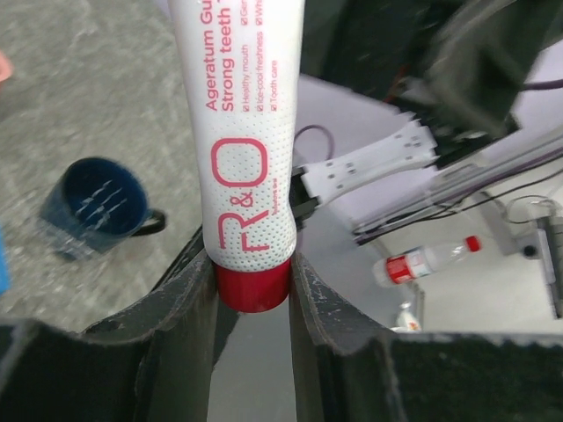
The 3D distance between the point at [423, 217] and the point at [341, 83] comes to 656mm.
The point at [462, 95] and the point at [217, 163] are 93mm apart.
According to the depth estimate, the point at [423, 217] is 791mm from the camera.
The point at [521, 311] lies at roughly 1106mm from the camera.
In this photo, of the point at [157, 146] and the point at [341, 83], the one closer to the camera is the point at [341, 83].
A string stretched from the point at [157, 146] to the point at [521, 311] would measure 1105mm.
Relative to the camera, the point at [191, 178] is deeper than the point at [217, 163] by 489mm.
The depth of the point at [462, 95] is 136mm.
